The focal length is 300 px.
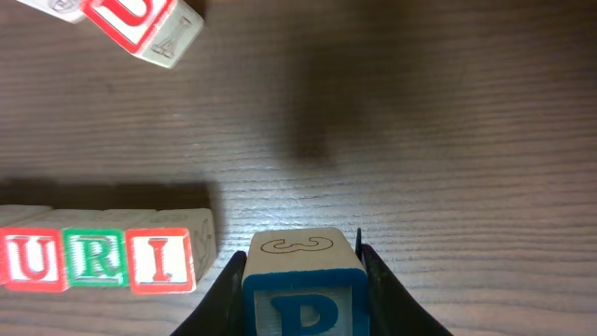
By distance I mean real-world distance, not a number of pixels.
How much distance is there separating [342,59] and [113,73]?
0.380ft

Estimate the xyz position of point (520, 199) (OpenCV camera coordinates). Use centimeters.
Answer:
(11.0, 1.6, 14.7)

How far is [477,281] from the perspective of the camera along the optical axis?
0.154 meters

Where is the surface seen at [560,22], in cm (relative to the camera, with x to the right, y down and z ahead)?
(12.0, -6.5, 13.6)

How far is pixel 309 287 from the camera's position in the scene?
0.079 meters

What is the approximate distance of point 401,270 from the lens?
0.513 ft

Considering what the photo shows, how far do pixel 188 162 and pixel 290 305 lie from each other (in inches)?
4.02

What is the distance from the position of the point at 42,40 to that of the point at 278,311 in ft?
0.583

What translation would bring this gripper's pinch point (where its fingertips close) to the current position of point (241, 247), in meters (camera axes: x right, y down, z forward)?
(-0.029, 0.008, 0.066)

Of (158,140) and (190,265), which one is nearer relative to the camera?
(190,265)

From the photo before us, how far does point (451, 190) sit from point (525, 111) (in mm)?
50

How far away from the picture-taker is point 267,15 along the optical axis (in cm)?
14.4

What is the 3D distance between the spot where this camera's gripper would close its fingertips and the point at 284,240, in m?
0.013

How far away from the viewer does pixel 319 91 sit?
0.484 ft

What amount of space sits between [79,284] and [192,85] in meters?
0.107

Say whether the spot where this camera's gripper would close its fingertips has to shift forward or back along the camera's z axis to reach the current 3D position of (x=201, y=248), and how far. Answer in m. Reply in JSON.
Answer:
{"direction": "forward", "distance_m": 0.048}

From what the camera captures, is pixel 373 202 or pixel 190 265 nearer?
pixel 190 265

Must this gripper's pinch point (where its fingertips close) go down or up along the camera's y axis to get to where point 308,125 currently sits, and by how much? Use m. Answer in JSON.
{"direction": "up", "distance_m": 0.055}

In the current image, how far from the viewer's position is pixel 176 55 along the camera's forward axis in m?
0.145

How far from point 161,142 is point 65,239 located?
0.061 meters

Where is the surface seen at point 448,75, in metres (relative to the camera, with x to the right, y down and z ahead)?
(0.072, -0.043, 0.142)

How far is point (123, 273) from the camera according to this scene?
0.135 meters

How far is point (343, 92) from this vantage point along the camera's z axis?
0.481 ft

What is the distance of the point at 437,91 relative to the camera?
143 millimetres
